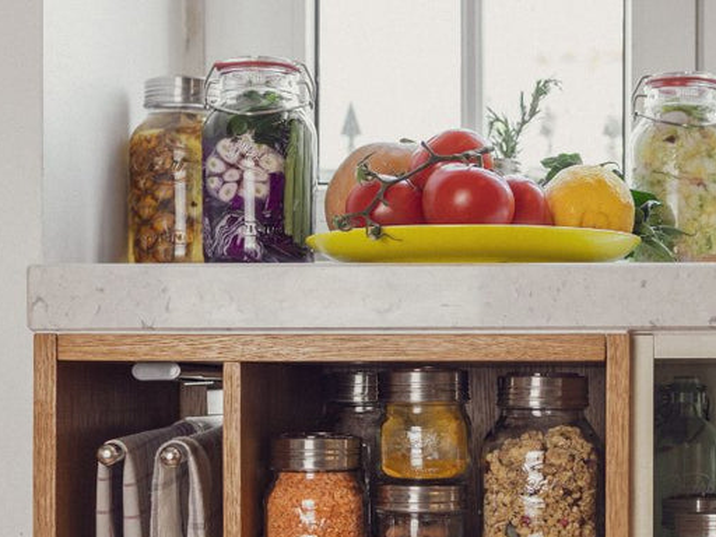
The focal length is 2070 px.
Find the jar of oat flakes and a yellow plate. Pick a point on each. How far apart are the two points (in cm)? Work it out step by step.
Jar of oat flakes: at (541, 498), depth ≈ 149.8 cm
Yellow plate: at (474, 242), depth ≈ 149.2 cm
Difference across the image ≈ 19.1 cm
Depth difference = 149.8 - 149.2 = 0.6 cm
Total distance = √(difference across the image² + depth difference²) = √(19.1² + 0.6²) = 19.1 cm
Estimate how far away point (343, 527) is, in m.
1.51
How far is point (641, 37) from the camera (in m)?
1.80
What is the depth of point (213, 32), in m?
1.81
